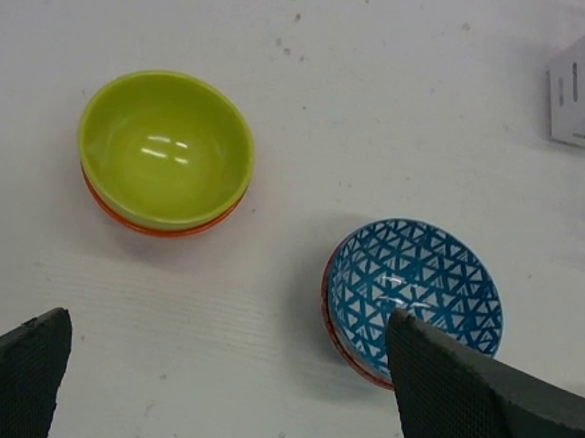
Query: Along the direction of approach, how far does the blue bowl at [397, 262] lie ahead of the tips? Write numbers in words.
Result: Seventeen centimetres
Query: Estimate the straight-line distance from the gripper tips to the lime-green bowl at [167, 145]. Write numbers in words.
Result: Twenty-five centimetres
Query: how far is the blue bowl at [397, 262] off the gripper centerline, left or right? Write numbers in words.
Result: Twelve centimetres to the right
